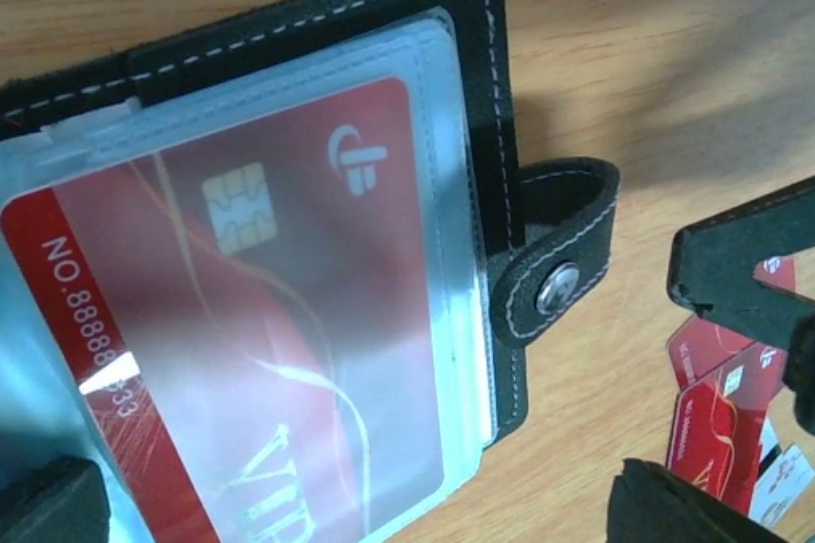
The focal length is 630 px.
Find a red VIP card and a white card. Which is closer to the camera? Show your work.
Red VIP card: pixel (226, 282), depth ≈ 8.4 cm
White card: pixel (788, 476), depth ≈ 28.1 cm
Depths: 8.4 < 28.1
Closer to the camera: red VIP card
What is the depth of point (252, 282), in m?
0.086
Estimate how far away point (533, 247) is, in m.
0.099
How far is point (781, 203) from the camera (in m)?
0.112
